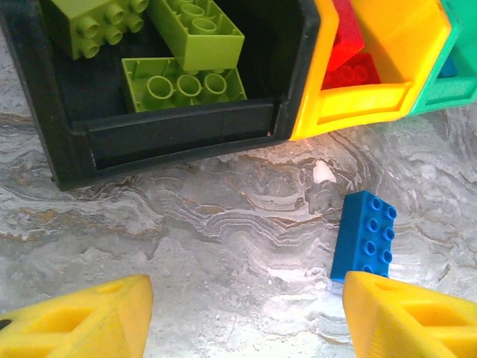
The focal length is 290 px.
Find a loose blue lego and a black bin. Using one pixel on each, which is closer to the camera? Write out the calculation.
Loose blue lego: pixel (364, 233), depth ≈ 19.6 cm
Black bin: pixel (171, 134), depth ≈ 12.6 cm
Comparison: 12.6 < 19.6
Closer: black bin
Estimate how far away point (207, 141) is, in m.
0.137
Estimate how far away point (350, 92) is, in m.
0.180
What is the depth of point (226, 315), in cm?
16.1
